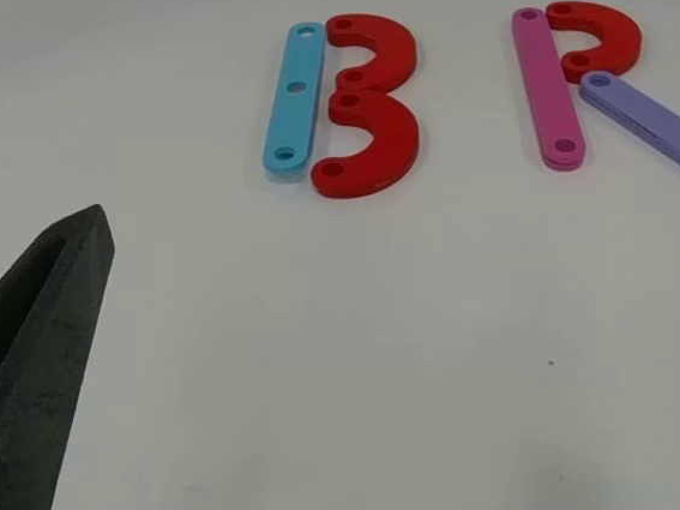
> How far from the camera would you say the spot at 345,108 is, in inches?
14.4
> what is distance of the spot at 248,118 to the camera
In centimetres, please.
38.1
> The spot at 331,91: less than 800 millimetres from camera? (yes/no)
yes
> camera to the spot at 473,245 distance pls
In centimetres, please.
30.6
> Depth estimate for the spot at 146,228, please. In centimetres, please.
33.2
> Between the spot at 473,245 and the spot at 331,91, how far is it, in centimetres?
12.7
